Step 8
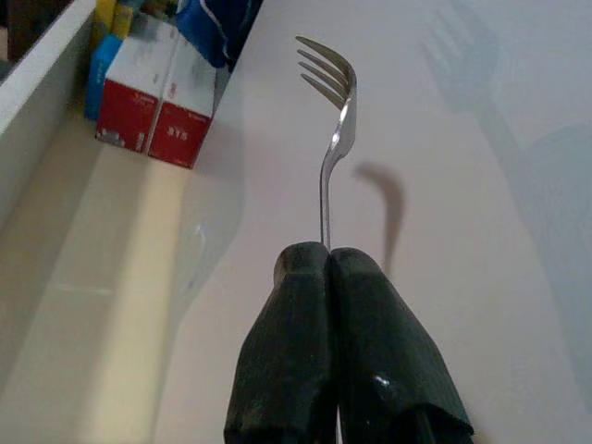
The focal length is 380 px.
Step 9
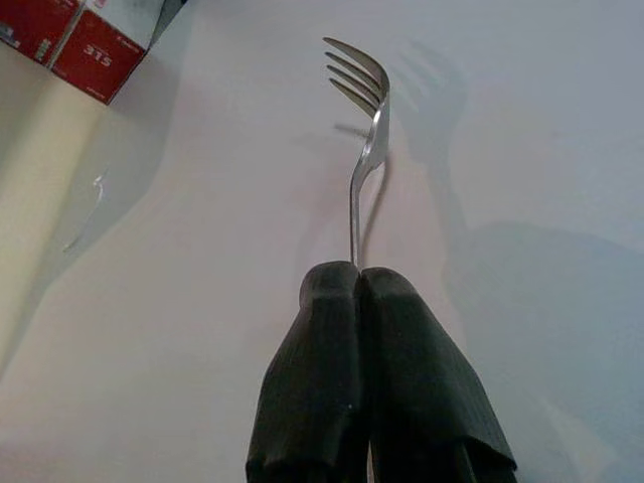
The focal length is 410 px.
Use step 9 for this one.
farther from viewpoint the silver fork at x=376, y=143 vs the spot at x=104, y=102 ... spot at x=104, y=102
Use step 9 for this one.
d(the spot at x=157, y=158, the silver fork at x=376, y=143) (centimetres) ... 26.0
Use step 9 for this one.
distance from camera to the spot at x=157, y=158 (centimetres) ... 34.5
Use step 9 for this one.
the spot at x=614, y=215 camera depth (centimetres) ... 9.3
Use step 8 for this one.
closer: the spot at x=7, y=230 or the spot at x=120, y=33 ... spot at x=7, y=230
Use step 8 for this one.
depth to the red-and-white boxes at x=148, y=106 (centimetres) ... 70.7
